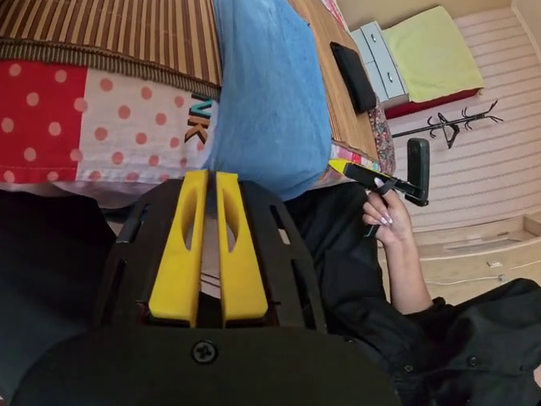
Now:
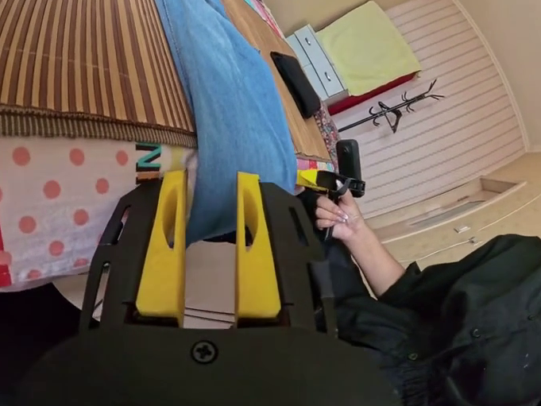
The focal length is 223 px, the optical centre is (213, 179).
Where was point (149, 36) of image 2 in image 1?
[210, 9]
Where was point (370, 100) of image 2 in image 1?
[430, 110]
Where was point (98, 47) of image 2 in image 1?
[170, 17]
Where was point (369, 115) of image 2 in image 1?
[427, 125]
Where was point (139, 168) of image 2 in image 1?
[192, 112]
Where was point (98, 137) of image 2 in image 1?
[164, 83]
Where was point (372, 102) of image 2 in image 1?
[432, 113]
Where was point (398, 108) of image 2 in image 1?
[456, 123]
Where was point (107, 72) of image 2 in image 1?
[175, 37]
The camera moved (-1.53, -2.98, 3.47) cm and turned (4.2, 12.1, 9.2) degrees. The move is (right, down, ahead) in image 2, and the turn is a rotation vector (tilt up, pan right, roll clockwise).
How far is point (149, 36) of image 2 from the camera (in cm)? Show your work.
In image 1: (210, 9)
Lens distortion: too large to triangulate
Depth ≈ 19.6 cm
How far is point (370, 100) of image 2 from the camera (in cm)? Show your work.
In image 1: (430, 110)
Lens distortion: too large to triangulate
Depth ≈ 202.9 cm
